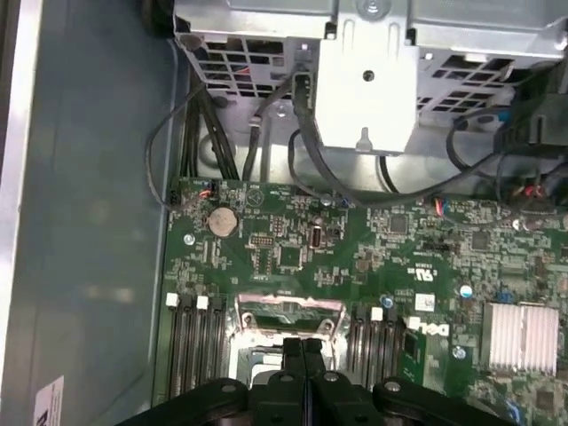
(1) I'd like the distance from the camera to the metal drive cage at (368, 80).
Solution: I'd say 0.172 m.
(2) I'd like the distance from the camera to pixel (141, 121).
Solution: I'd say 0.198 m.
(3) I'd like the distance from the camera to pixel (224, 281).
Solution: I'd say 0.248 m.
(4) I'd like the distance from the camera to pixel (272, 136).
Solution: I'd say 0.265 m.
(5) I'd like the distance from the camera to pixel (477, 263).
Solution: I'd say 0.245 m.
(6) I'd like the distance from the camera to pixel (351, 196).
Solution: I'd say 0.219 m.
